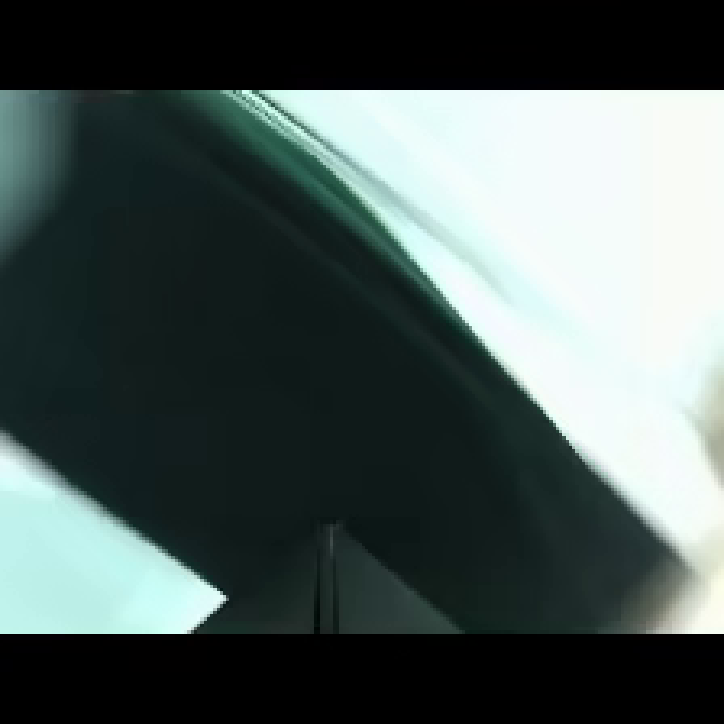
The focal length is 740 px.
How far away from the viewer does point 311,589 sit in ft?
0.527

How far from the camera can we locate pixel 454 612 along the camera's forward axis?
13.10 inches
